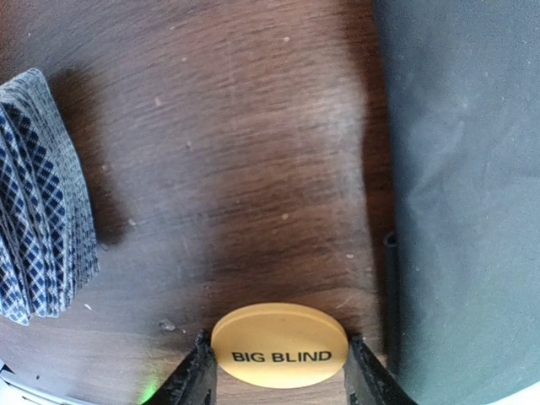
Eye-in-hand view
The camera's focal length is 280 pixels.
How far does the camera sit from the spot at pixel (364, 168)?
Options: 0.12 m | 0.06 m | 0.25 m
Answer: 0.06 m
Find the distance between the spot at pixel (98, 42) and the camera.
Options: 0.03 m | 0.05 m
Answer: 0.05 m
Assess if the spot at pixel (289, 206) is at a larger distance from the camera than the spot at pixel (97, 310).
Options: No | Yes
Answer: No
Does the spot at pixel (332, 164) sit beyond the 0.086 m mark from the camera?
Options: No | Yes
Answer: No
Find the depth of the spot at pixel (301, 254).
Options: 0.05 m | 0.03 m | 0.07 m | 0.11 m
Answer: 0.07 m
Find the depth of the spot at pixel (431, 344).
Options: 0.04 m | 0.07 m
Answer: 0.07 m
